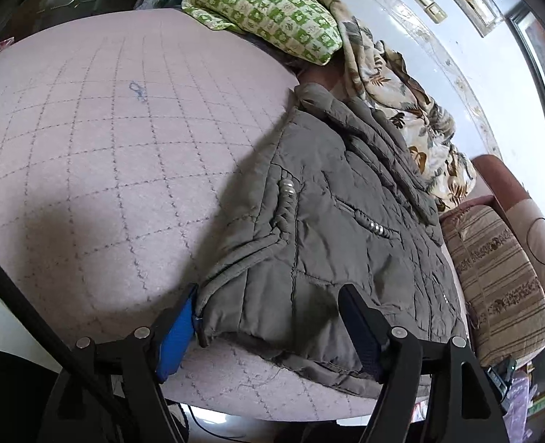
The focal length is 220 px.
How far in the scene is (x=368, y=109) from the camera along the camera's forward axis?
1.506 ft

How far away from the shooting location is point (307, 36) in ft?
1.43

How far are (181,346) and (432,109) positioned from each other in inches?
41.92

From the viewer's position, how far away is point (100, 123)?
122mm

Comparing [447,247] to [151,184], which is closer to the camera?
[151,184]

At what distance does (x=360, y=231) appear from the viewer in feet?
0.68

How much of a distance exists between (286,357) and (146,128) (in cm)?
19.3

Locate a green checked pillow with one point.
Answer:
[270,17]

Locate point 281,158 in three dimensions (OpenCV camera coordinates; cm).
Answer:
(0.7, -5.3, 18.5)

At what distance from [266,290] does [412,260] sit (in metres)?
0.24

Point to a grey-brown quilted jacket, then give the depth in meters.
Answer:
(339, 236), 0.178 meters

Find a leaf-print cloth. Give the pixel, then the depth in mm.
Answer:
(412, 119), 618 mm

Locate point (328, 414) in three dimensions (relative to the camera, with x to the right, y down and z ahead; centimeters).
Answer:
(4.4, 15.1, 12.4)

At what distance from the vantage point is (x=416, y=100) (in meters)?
0.63

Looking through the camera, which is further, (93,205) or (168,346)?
(93,205)

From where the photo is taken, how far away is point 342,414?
5.08 inches

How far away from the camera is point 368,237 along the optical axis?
21.7cm

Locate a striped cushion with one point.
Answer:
(493, 279)

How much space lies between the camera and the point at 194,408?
8.4 cm

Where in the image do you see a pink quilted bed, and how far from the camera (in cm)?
(103, 173), 11.0 cm

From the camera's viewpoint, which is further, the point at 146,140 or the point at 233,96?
the point at 233,96
